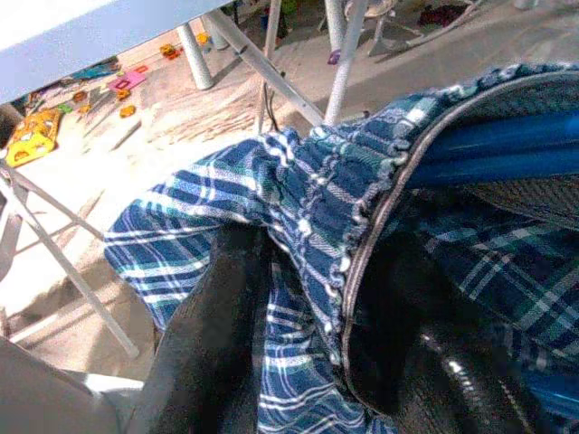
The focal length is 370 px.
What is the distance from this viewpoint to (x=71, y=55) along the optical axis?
0.351 meters

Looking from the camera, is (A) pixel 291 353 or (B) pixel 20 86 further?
(B) pixel 20 86

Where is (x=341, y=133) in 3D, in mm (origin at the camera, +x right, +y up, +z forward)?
(9, 16, 72)

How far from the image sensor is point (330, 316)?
6.4 centimetres

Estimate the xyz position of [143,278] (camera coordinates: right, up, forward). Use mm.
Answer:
(-48, -19, 116)

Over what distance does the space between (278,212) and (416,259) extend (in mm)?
30

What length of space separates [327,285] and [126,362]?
985 mm

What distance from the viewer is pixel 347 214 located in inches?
2.44

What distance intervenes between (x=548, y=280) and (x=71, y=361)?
108.5 cm

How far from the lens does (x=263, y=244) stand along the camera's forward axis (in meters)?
0.080

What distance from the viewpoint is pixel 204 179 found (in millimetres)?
90

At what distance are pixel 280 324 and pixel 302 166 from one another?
1.77 inches

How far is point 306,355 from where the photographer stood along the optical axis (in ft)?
0.308

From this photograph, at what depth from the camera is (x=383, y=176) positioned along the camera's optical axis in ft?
0.196

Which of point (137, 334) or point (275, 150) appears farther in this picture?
point (137, 334)

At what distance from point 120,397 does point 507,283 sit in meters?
0.607

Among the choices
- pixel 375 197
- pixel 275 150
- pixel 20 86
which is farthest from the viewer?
pixel 20 86

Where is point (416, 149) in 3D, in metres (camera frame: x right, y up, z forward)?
(0.020, 0.011, 0.060)

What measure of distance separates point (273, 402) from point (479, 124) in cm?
8.3

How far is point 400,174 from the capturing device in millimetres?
60

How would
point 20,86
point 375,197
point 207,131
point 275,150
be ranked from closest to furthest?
point 375,197 < point 275,150 < point 20,86 < point 207,131

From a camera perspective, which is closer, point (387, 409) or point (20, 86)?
point (387, 409)

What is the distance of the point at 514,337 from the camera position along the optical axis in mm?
97
